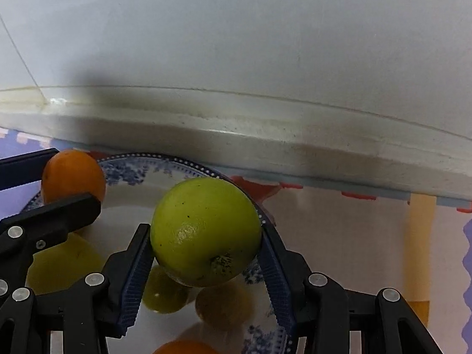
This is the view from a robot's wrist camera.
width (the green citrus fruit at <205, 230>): 0.044 metres
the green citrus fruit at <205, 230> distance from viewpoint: 0.092 metres
